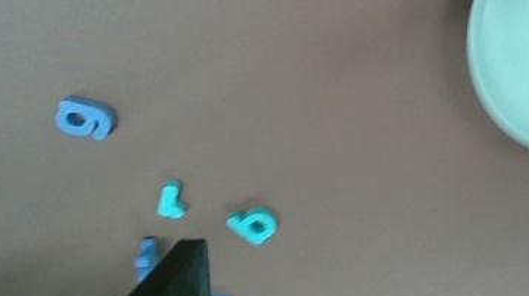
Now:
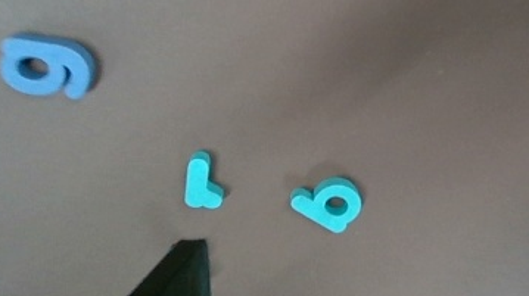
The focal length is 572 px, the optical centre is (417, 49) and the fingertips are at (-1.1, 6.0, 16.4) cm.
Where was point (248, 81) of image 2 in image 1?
[209, 139]
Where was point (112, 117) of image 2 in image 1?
[120, 153]
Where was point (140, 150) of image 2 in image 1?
[134, 175]
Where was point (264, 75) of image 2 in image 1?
[220, 137]
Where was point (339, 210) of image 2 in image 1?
[259, 230]
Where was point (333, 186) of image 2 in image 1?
[258, 213]
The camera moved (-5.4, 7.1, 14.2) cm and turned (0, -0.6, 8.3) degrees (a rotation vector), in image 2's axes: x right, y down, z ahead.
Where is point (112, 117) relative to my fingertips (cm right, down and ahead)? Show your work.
Match in image 1: (120, 153)
Lens distortion: small
Corrected for the turn = (120, 153) rotated by (0, 0.6, -8.3) degrees = (146, 194)
Disparity in y = 194 - 117 = 77 px
Pixels from centre = 194 - 49 = 145 px
Depth = (focal length * move down - pixels from centre * move ahead) / disparity = (572 * 7.1 - 145 * 14.2) / 77 = (4061.2 - 2059) / 77 = 2002.2 / 77 = 26.0 cm
Right of the camera = (x - centre x) * depth / focal length = (112 - 417) * 26.0 / 572 = -13.9 cm
Down from the camera = (y - centre y) * depth / focal length = (117 - 49) * 26.0 / 572 = 3.1 cm
From the fingertips = (right, down, depth) - fingertips = (-13.9, 3.1, 26.0) - (-1.1, 6.0, 16.4) = (-12.8, -2.9, 9.6) cm
If I closed now, would that point be between the fingertips? no
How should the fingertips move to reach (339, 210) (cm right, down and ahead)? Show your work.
Match in image 1: (259, 230)
Lens distortion: small
Corrected for the turn = (259, 230) rotated by (0, 0.6, -8.3) degrees = (293, 250)
Disparity in x = 293 - 339 = -46 px
Pixels from centre = 293 - 417 = -124 px
Depth = (focal length * move right - pixels from centre * move ahead) / disparity = (572 * (-5.4) - (-124) * 14.2) / (-46) = (-3088.8 - (-1760.8)) / (-46) = -1328 / (-46) = 28.9 cm
Right of the camera = (x - centre x) * depth / focal length = (339 - 417) * 28.9 / 572 = -3.9 cm
Down from the camera = (y - centre y) * depth / focal length = (210 - 49) * 28.9 / 572 = 8.1 cm
From the fingertips = (right, down, depth) - fingertips = (-3.9, 8.1, 28.9) - (-1.1, 6.0, 16.4) = (-2.8, 2.1, 12.5) cm
If I closed now, would that point be between the fingertips? no
